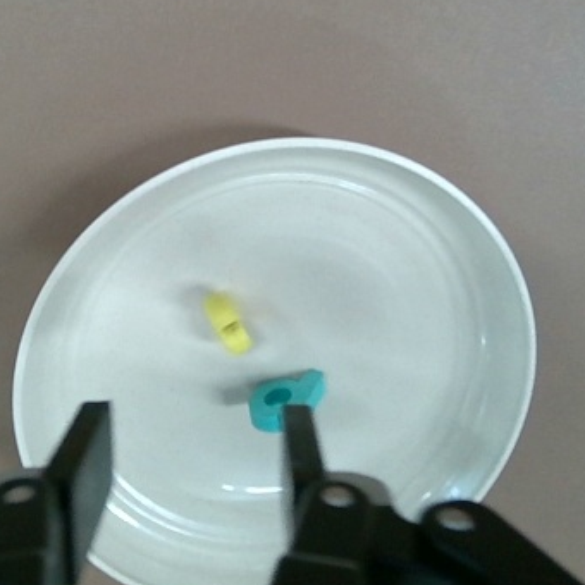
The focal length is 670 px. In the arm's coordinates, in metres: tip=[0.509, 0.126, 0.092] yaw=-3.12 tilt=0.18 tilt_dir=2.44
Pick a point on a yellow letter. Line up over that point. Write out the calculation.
Yellow letter: pixel (227, 320)
Going straight down, the gripper lands at: (178, 300)
Error right in the picture ≈ 0.019 m
Error up in the picture ≈ -0.008 m
Picture right, in the arm's axes = (cos(yaw), sin(yaw)) = (cos(-3.12), sin(-3.12)) = (-1.000, -0.022)
Picture up, in the arm's axes = (-sin(yaw), cos(yaw)) = (0.022, -1.000)
Move = error right × picture right + error up × picture up = 0.019 × (-1.000, -0.022) + (-0.008) × (0.022, -1.000) = (-0.019, 0.008) m
Goal = tip + move = (0.509, 0.126) + (-0.019, 0.008) = (0.490, 0.134) m
Distance to move = √((-0.019)² + 0.008²) = 0.021 m
Lined up already (within 0.02 m)? 0.021 ≥ 0.02, so no
